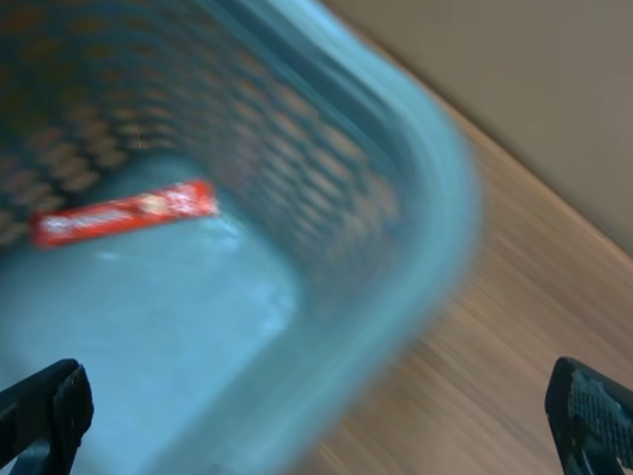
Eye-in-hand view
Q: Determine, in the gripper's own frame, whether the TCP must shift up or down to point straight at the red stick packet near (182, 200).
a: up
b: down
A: b
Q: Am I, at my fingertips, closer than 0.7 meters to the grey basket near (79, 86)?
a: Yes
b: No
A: a
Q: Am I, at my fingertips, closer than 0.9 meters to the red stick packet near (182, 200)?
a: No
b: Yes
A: b
